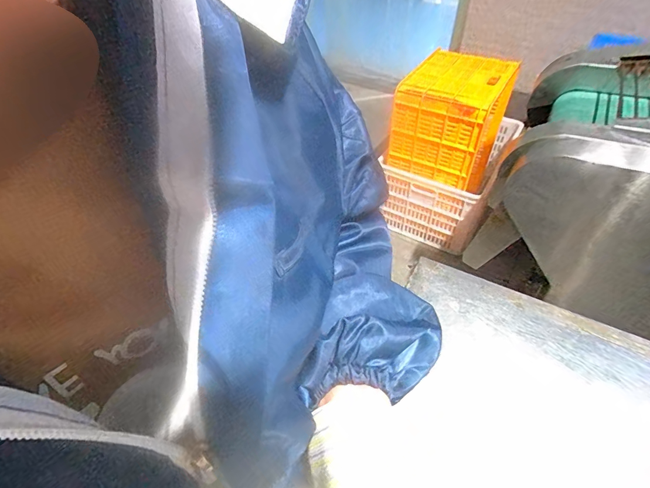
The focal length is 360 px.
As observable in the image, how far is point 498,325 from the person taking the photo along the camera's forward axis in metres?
0.407

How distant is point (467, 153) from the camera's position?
3.883 feet

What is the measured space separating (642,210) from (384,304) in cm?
63.5

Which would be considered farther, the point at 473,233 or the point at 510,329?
the point at 473,233

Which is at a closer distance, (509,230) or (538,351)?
(538,351)

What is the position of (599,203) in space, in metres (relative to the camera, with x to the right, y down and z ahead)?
(0.498, -0.074, 0.659)

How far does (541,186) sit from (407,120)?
0.638m

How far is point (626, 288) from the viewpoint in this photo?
28.78 inches

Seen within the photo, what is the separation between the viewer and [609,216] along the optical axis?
0.670 meters

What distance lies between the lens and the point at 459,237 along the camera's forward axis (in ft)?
4.562

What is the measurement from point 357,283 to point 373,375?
0.240ft

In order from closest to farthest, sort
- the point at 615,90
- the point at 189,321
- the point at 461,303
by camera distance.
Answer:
the point at 189,321 < the point at 461,303 < the point at 615,90

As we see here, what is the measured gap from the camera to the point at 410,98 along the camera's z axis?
119.8 cm

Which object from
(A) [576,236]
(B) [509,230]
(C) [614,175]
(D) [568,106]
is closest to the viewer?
(C) [614,175]

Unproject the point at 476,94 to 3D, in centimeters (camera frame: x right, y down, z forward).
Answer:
(51.2, -50.4, 122.4)

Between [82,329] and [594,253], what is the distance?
34.34 inches

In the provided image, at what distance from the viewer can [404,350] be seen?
0.846 ft

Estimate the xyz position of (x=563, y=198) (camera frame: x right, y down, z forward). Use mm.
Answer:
(447, -85, 680)

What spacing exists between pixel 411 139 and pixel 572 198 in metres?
0.684

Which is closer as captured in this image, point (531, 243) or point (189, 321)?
point (189, 321)

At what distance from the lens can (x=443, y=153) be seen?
1249 mm

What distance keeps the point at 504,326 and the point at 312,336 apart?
0.287m

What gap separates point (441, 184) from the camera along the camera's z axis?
1309 mm
